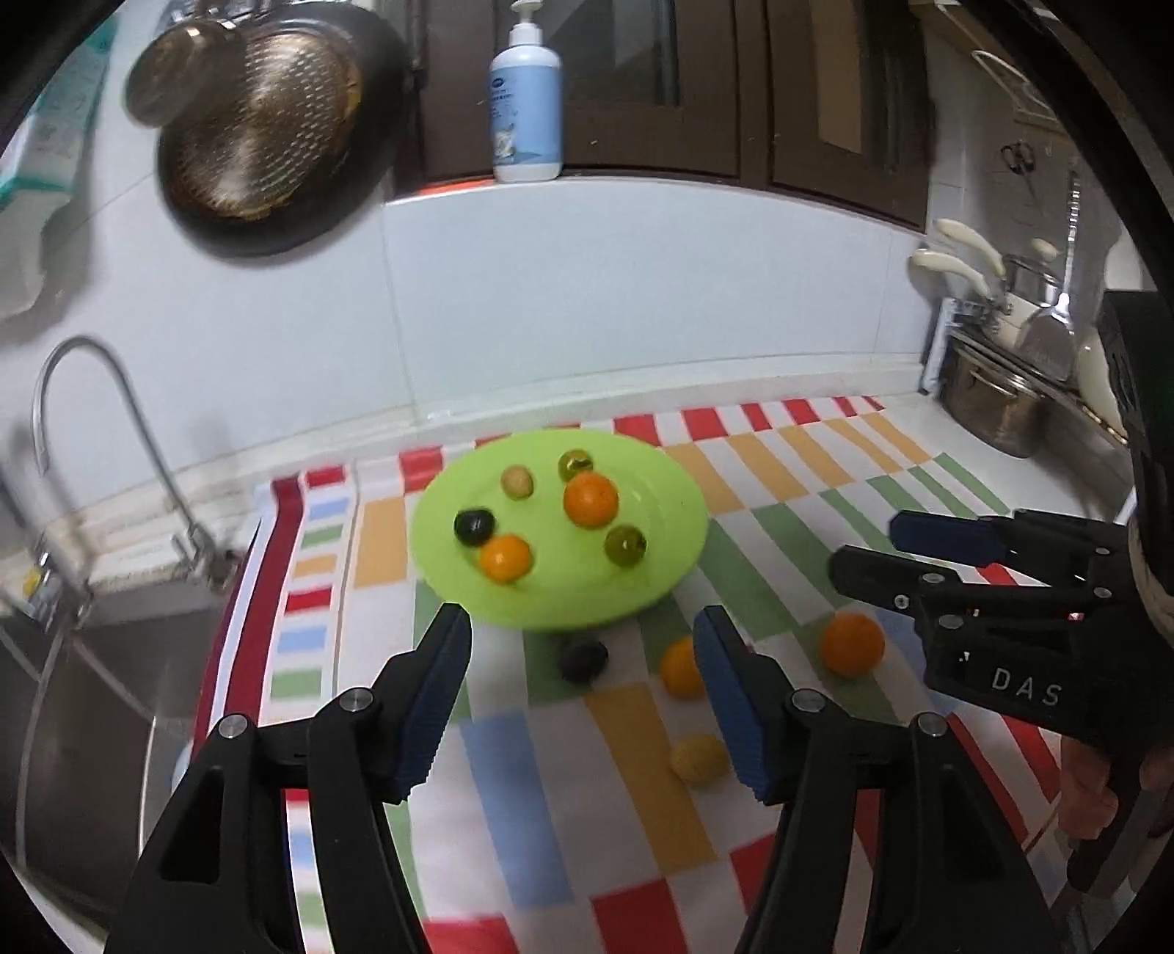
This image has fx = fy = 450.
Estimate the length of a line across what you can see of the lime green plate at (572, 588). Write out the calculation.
Real size: about 21.4 cm
Opposite edges: (411, 529), (706, 529)
Apparent size = 706 - 411 = 295 px
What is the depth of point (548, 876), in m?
0.152
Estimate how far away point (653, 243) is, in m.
0.359
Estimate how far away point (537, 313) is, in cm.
37.3
